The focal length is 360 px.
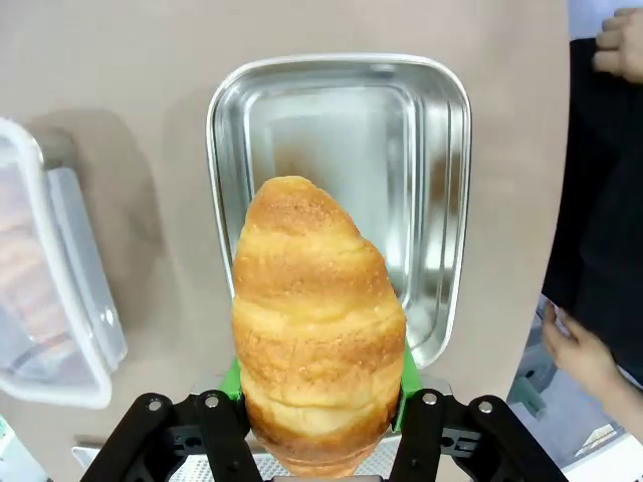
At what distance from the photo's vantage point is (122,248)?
0.736ft

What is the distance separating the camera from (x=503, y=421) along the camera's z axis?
0.09 m

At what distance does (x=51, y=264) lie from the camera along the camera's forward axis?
151 mm

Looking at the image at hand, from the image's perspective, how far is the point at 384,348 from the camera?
0.10 m

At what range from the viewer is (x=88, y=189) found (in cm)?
20.5

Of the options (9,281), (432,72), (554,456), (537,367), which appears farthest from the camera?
(554,456)

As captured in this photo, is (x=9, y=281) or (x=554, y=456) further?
(x=554, y=456)

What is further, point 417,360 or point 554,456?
point 554,456

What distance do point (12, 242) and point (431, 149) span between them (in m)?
0.28

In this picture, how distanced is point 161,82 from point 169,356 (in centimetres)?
20.3

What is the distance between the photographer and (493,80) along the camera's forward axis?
20.7 cm

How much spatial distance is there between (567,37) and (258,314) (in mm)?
285

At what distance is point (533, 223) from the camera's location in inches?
9.97

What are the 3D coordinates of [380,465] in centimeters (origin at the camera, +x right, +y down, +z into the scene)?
(6.4, 24.1, 35.2)

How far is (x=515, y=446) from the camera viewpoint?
0.249 feet

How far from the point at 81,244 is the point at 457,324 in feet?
0.91

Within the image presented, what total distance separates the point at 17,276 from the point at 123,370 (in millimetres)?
121

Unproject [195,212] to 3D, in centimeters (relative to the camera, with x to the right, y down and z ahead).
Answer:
(-8.1, -2.4, 22.1)

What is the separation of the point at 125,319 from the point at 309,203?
220 mm

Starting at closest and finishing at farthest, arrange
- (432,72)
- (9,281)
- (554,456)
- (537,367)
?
(432,72), (9,281), (537,367), (554,456)

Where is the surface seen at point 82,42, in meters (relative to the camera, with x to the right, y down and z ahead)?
(-0.152, -0.131, 0.166)

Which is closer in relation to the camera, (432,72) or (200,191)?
(432,72)

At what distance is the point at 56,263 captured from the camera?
15.1cm
